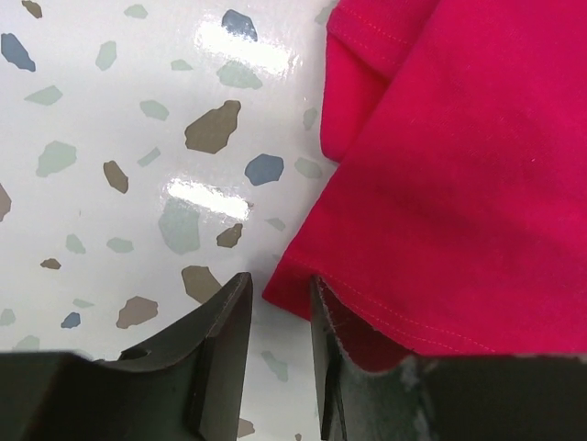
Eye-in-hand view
The photo places the spot at pixel (514, 215) at a depth of 12.5 centimetres.
The photo places the spot at pixel (370, 199) at a depth of 13.4 centimetres.
The photo places the spot at pixel (248, 424) at a depth of 7.4 centimetres.
The photo places the spot at pixel (28, 109) at a depth of 14.1 centimetres.
The photo places the spot at pixel (19, 367) at a depth of 3.3 centimetres.
The photo places the spot at pixel (267, 261) at a depth of 15.2 centimetres.
